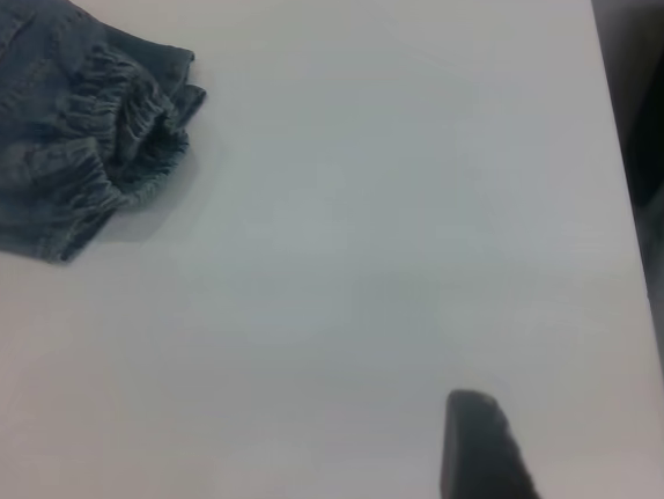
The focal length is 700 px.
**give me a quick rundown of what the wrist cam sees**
A mostly bare white tabletop fills the view, with a dark area past its right edge. Some bunched-up blue denim lies at the upper left, cut off by the frame. A blurry dark shape, probably a gripper finger, pokes in at the bottom right.

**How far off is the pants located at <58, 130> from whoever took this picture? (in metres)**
Roughly 0.495 m

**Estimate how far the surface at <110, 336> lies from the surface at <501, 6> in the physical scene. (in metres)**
Roughly 0.412 m

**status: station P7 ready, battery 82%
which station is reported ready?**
Station P7 is reported ready.

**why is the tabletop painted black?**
It isn't, the tabletop is white.

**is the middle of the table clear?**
Yes, it's clear.

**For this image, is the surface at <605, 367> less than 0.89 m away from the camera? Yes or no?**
Yes

